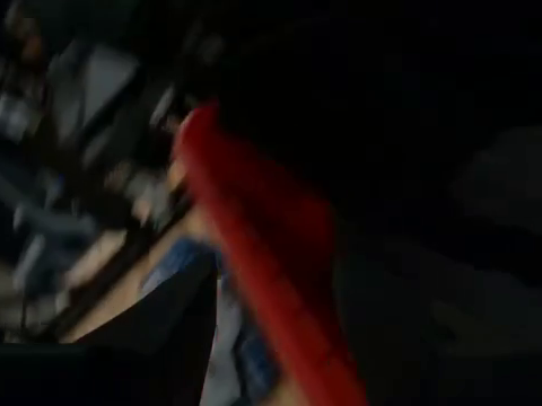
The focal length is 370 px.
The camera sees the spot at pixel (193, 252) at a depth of 60 cm.
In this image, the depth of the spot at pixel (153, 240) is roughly 77 cm.
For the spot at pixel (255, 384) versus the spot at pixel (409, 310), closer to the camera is the spot at pixel (409, 310).
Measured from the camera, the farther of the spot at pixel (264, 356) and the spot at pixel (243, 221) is the spot at pixel (264, 356).
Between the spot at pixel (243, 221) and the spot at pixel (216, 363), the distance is 29 cm.
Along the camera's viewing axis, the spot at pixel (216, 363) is 49 cm out.
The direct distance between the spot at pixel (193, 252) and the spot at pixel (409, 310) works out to 55 cm.
